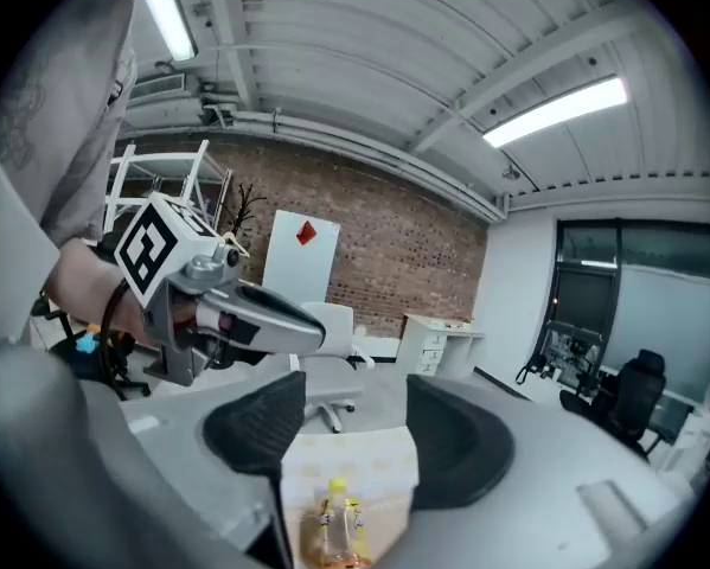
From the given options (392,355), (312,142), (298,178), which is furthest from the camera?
(392,355)

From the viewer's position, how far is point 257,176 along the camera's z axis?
1.70 metres

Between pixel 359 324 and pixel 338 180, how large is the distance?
182.3cm

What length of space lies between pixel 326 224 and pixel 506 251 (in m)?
2.85

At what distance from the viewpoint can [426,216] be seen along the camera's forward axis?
2343 mm

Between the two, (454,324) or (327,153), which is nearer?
(327,153)

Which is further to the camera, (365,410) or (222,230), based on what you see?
(222,230)

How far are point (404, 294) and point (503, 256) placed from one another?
6.016 ft

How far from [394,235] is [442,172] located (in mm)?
1000

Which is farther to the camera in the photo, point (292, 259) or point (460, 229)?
point (460, 229)

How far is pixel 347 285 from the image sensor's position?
7.172 feet

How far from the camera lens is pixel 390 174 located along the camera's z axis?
2119 millimetres

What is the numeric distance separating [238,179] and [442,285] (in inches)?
121.03

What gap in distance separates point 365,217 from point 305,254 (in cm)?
107.2

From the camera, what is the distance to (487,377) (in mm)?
2234

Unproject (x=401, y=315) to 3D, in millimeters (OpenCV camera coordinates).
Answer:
(657, 446, 2464)

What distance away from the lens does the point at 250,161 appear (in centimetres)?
164.2

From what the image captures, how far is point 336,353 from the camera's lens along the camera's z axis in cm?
149.5

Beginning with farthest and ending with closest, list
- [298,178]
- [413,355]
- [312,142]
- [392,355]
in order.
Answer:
[392,355]
[413,355]
[298,178]
[312,142]

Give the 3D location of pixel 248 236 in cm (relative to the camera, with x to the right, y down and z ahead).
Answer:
(-98.7, -44.7, 147.9)

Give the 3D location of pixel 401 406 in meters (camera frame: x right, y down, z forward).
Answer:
(0.471, 1.234, 1.574)

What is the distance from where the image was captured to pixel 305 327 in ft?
0.49

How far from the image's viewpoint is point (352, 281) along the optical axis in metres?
2.19
